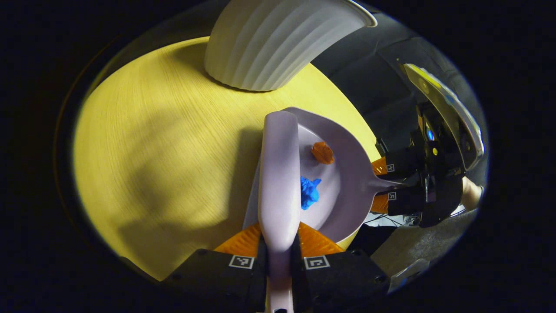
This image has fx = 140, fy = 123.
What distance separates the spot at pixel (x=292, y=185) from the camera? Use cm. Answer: 11.6 cm
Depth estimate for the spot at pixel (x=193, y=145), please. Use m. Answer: 0.163 m
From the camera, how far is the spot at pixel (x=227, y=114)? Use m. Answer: 0.198 m
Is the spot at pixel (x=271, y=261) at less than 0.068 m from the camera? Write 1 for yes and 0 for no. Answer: 0
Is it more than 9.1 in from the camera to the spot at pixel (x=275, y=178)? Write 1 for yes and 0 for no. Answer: 0
